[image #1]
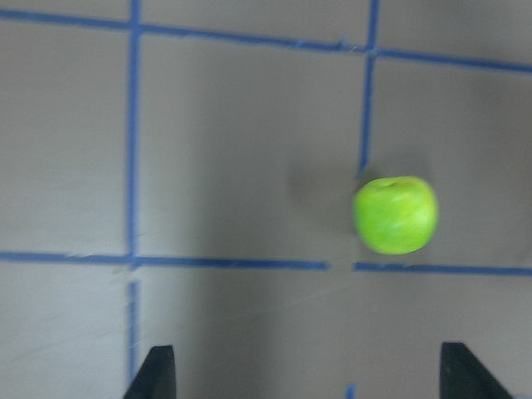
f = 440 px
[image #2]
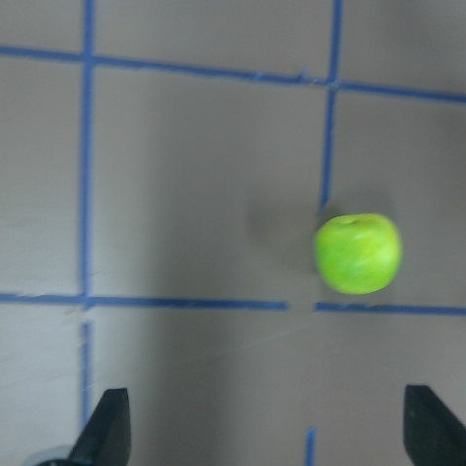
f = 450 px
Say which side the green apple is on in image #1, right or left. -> right
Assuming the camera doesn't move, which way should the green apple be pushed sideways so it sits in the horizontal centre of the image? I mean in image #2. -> left
